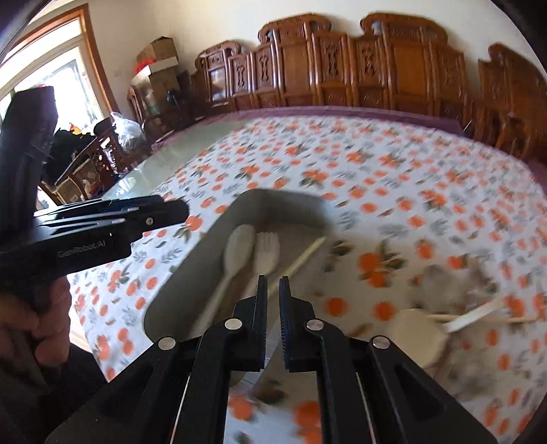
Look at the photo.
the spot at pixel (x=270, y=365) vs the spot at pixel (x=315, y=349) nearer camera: spot at pixel (x=315, y=349)
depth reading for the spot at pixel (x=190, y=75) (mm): 1537
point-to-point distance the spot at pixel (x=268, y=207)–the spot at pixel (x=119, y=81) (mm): 2328
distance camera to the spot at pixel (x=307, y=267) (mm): 226
